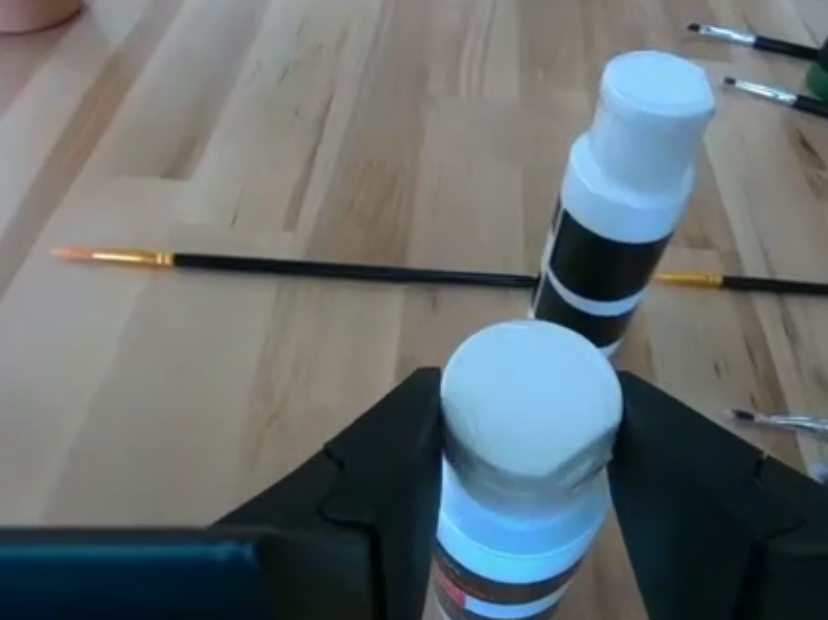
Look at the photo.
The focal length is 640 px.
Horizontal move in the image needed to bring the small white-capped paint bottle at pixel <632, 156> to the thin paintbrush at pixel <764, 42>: right.
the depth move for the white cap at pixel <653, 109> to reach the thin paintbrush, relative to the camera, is farther
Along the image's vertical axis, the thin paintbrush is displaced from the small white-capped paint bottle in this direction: up.
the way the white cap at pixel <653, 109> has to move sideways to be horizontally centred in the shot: left.
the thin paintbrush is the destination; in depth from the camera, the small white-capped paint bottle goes farther
